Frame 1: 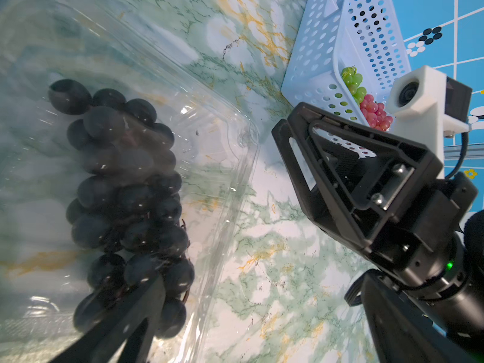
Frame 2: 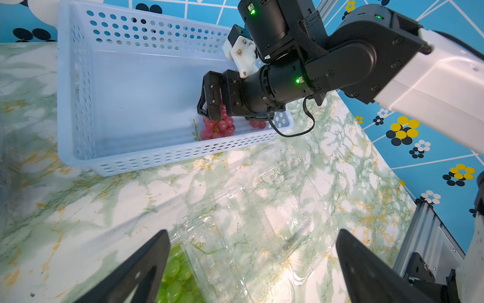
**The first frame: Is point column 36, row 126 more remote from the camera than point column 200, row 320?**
Nope

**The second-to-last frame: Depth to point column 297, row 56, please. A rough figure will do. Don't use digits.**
Two hundred fifty-four millimetres

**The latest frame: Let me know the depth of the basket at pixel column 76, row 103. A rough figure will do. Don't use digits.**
Two hundred twenty-six millimetres

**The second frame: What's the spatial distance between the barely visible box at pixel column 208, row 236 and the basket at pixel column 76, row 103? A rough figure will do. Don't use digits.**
Two hundred fifty-three millimetres

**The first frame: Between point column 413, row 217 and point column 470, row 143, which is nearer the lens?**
Point column 413, row 217

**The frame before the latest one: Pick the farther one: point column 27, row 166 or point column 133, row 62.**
Point column 133, row 62

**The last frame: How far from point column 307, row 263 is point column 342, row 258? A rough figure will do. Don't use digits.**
Two hundred ninety-nine millimetres

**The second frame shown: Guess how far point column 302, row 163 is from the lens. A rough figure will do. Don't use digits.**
Four hundred twenty-two millimetres

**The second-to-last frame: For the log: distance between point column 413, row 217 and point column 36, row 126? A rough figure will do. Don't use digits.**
Two hundred twenty millimetres

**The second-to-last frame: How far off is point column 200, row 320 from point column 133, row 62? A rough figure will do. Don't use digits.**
Two hundred fourteen millimetres

